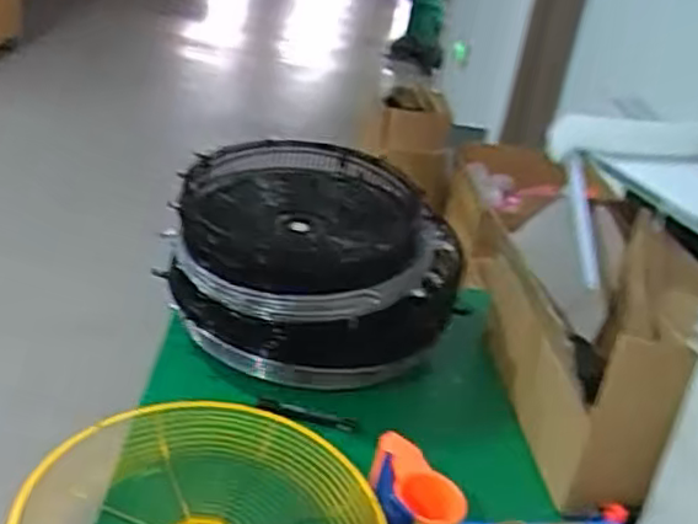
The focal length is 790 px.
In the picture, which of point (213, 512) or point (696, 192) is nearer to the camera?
point (213, 512)

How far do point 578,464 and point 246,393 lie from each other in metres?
0.463

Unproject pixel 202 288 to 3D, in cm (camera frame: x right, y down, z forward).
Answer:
(-20.9, 3.8, 112.0)

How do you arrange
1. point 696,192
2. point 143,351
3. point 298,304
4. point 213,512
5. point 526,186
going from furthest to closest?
point 526,186 → point 143,351 → point 696,192 → point 298,304 → point 213,512

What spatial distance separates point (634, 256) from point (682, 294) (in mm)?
85

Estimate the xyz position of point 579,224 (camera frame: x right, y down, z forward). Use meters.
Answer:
(0.334, -0.054, 1.166)

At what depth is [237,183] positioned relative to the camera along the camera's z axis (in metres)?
1.262

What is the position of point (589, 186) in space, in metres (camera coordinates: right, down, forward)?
(0.366, -0.115, 1.227)

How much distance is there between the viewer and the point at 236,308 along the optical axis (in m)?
1.084

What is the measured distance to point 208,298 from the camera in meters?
1.119

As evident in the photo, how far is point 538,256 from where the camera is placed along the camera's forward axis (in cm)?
122.8

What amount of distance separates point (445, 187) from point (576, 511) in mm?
1868

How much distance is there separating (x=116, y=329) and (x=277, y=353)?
0.960 meters

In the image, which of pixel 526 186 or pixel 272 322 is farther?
pixel 526 186

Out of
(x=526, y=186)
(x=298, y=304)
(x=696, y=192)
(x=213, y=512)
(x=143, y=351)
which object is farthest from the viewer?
(x=526, y=186)

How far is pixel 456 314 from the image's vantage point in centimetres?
117.6

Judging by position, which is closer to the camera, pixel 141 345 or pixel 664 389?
pixel 664 389

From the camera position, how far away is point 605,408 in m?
0.927

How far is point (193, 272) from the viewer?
1.118m

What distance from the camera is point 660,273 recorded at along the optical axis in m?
1.107

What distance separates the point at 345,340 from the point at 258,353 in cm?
12.3

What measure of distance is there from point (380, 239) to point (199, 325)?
0.292 meters

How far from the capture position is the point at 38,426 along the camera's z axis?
6.746 ft
